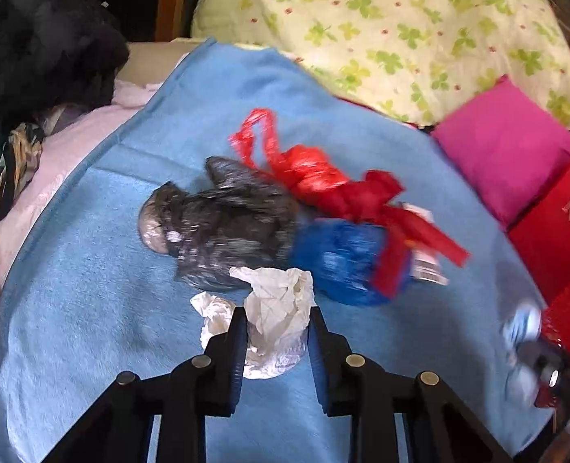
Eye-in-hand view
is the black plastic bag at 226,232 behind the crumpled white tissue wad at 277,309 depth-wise Yes.
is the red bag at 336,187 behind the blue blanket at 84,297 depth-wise Yes.
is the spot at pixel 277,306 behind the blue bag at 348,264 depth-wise No.
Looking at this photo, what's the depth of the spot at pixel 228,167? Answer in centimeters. 19.9
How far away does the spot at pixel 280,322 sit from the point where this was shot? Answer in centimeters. 10.8
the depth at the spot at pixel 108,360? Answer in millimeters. 122
